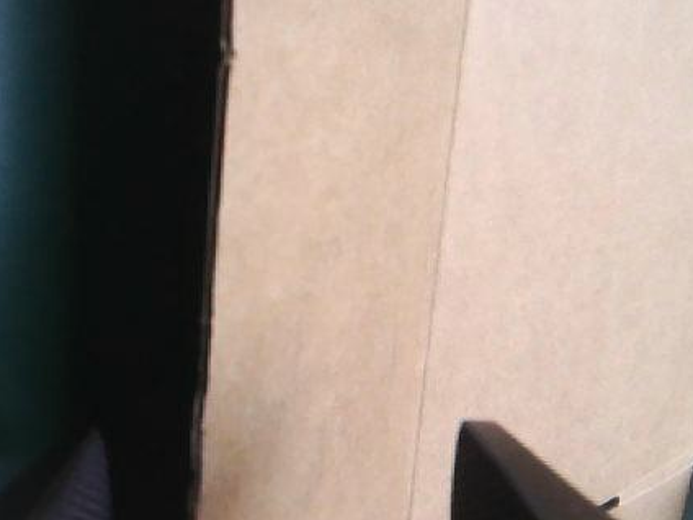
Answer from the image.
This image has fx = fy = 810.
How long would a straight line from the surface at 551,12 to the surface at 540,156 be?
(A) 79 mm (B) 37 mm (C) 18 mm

(B) 37 mm

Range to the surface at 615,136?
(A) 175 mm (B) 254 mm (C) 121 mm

(B) 254 mm

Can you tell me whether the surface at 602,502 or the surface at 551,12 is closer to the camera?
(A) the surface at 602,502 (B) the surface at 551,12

(B) the surface at 551,12

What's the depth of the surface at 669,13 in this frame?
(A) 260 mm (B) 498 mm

(A) 260 mm

